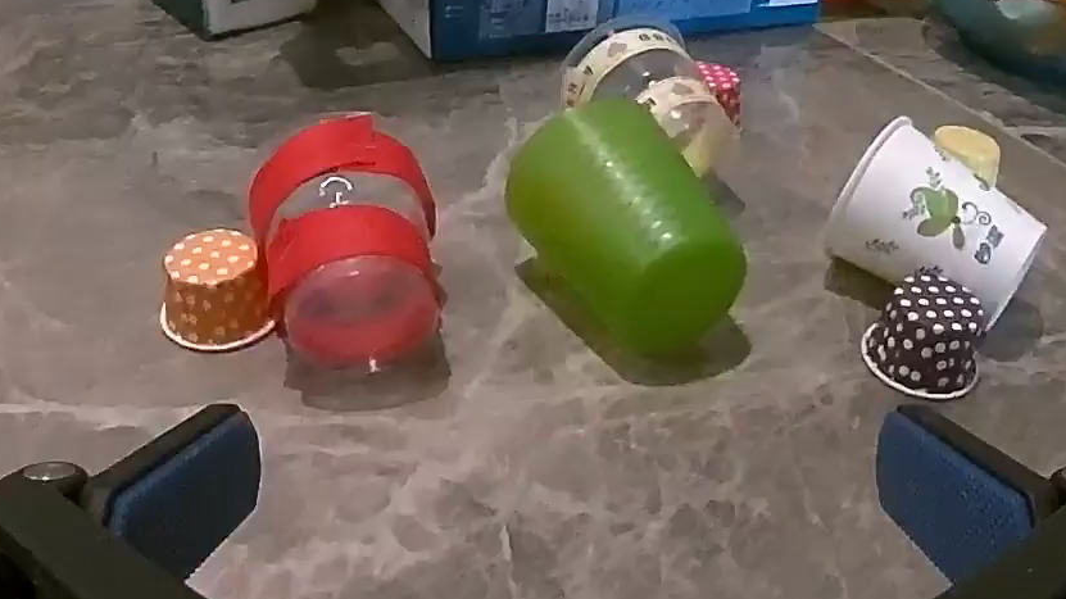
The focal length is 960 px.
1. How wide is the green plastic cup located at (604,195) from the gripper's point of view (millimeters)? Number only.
61
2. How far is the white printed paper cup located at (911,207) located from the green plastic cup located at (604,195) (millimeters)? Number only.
121
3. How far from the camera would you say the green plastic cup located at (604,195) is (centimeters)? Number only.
33.4
